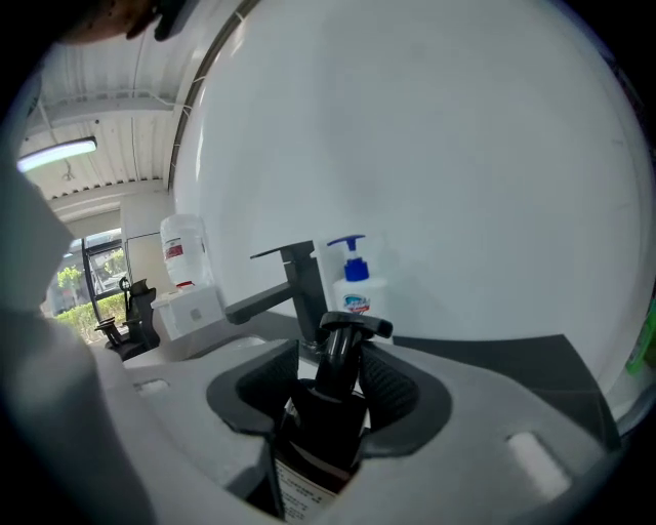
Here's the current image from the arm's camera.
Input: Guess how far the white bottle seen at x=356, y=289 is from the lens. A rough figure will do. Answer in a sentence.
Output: The depth is 0.17 m.
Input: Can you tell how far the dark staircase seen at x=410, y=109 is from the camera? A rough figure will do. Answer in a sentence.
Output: I don't see a dark staircase.
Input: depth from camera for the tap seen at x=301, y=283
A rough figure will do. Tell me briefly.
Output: Approximately 0.23 m.
